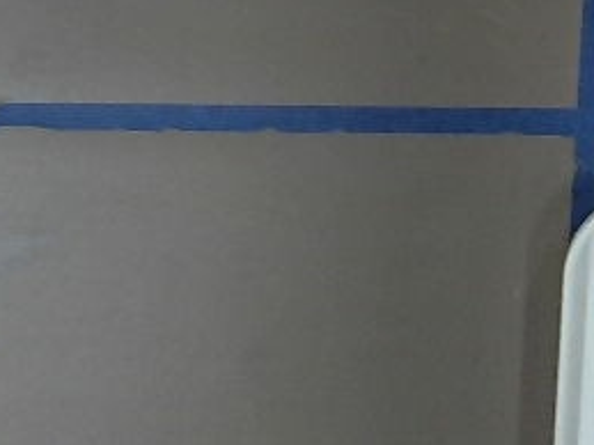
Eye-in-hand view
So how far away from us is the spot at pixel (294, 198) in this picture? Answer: Roughly 0.393 m
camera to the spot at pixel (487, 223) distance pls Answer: Roughly 0.391 m
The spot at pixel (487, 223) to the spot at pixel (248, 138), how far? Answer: Roughly 0.093 m
